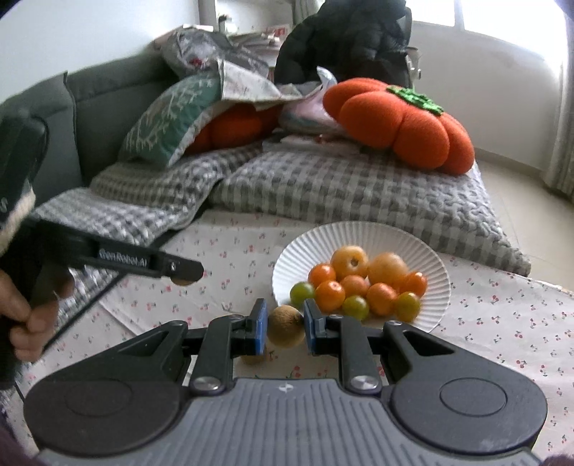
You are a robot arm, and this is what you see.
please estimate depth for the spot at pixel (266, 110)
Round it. roughly 26 in
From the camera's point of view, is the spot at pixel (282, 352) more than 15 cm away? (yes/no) yes
